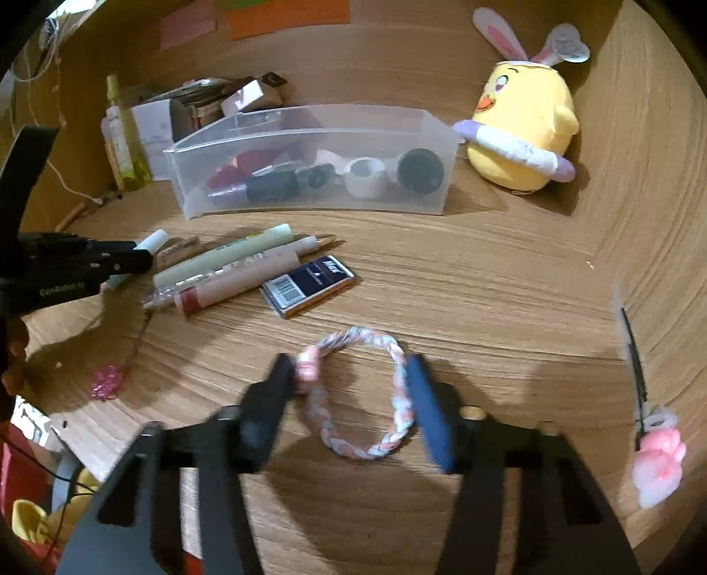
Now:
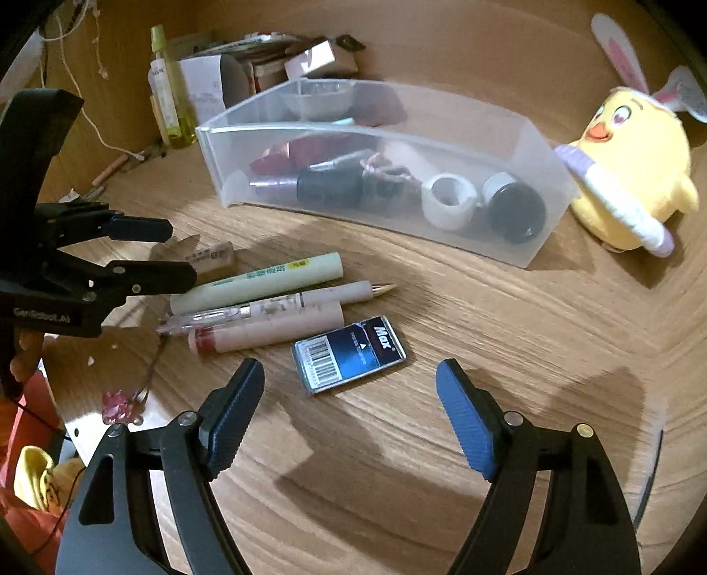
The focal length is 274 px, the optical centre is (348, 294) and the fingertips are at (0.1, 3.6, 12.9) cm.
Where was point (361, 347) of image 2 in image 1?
[316, 275]
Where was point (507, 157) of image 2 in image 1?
[410, 137]
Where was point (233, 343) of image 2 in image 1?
[212, 294]
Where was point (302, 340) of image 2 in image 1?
[268, 280]
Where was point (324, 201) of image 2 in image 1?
[270, 197]
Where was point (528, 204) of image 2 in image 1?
[426, 161]
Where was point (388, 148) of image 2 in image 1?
[313, 154]
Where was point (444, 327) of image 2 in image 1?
[381, 257]
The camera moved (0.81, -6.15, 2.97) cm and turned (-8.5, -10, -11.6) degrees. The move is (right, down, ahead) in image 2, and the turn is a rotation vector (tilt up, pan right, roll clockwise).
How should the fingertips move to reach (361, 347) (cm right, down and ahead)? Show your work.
Match in image 1: (316, 275)
Lens distortion: small
Corrected for the turn = (316, 275) rotated by (8.5, 10, 11.6) degrees = (372, 232)
Disparity in y = 232 - 347 = -115 px
Pixels from centre = 232 - 294 = -62 px
Depth = (focal length · move down - pixels from centre · move ahead) / disparity = (274 · (-6.15) - (-62) · 2.97) / (-115) = (-1685.1 - (-184.14)) / (-115) = -1500.96 / (-115) = 13.1 cm
Right of the camera = (x - centre x) · depth / focal length = (361 - 348) · 13.1 / 274 = 0.6 cm
Down from the camera = (y - centre y) · depth / focal length = (347 - 294) · 13.1 / 274 = 2.5 cm
From the fingertips = (right, down, depth) - fingertips = (0.6, 2.5, 13.1) - (0.1, 3.6, 12.9) = (0.5, -1.1, 0.2) cm
Between the fingers? yes
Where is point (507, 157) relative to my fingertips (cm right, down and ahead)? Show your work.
Match in image 1: (410, 137)
Lens distortion: too large to triangulate
Estimated depth ≈ 22.9 cm
Right of the camera ≈ 17.1 cm
Down from the camera ≈ -14.7 cm
From the fingertips = (right, down, depth) - fingertips = (17.1, -14.7, 22.9) - (0.1, 3.6, 12.9) = (17.0, -18.3, 10.0) cm
Between the fingers? no
